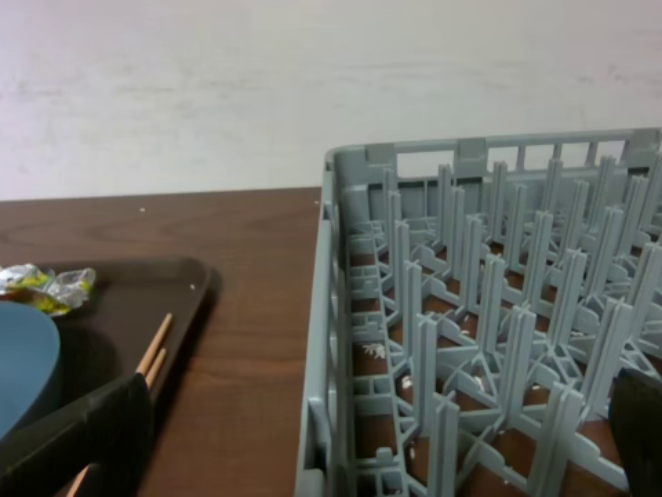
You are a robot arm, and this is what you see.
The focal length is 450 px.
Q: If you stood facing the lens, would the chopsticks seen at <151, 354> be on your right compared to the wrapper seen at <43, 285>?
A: No.
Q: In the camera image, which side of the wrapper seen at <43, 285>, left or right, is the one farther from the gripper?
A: Left.
